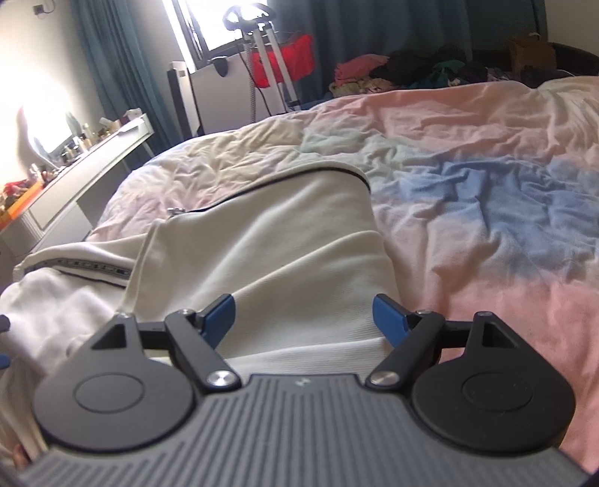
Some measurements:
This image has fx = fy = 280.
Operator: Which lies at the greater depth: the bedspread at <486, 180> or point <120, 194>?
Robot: point <120, 194>
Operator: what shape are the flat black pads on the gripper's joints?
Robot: they're round, like discs.
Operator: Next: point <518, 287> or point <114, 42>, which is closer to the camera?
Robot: point <518, 287>
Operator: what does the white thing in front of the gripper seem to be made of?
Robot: soft fabric
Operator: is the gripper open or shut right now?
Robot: open
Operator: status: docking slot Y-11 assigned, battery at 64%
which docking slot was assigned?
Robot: slot Y-11
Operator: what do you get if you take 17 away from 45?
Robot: 45 minus 17 is 28.
